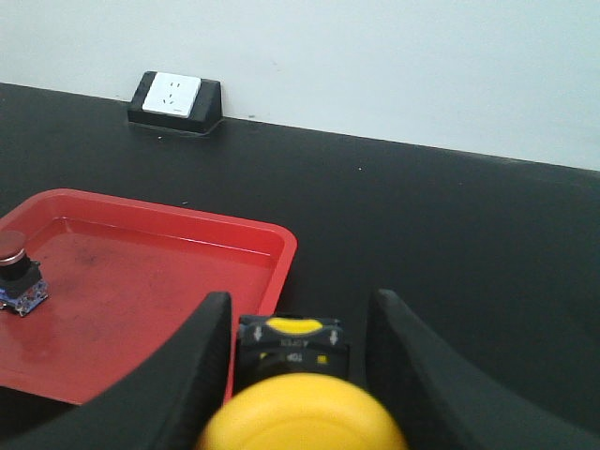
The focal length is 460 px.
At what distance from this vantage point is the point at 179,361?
83 mm

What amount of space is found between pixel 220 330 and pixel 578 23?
0.80m

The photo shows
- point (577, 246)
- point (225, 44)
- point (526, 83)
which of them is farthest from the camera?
point (225, 44)

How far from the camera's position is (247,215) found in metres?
0.62

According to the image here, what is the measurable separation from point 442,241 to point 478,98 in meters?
0.32

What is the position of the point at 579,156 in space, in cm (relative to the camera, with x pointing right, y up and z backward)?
(48.2, 9.2, -80.5)

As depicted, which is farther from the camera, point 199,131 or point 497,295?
point 199,131

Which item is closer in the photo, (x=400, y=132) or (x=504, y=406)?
(x=504, y=406)

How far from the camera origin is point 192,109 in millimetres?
823

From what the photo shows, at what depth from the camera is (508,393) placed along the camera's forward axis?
0.08 meters

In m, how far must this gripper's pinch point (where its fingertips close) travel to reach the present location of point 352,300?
0.39

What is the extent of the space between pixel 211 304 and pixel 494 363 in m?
0.41

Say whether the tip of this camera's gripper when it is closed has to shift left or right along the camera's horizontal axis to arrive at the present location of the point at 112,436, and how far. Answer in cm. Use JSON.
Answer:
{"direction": "left", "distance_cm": 2.4}

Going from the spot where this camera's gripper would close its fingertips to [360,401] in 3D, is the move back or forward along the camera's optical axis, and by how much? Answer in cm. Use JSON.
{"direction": "back", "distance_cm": 3.4}

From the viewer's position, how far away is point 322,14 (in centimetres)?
76.6

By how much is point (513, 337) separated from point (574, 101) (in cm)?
47.8

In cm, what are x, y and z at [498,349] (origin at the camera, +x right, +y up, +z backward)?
(19.5, -13.7, -45.9)

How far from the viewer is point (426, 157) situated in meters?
0.81

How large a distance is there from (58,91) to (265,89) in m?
0.43

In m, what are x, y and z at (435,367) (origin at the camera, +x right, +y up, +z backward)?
(0.024, -0.028, -0.082)

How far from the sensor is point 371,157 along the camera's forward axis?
2.609 feet

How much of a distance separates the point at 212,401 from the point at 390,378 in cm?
3.8

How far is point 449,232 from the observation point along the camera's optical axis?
0.62m

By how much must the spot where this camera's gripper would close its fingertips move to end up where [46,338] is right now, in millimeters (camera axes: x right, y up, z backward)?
(-233, -89, -310)

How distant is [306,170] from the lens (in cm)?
74.2

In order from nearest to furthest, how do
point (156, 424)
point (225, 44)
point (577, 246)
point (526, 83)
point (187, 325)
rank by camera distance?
point (156, 424)
point (187, 325)
point (577, 246)
point (526, 83)
point (225, 44)
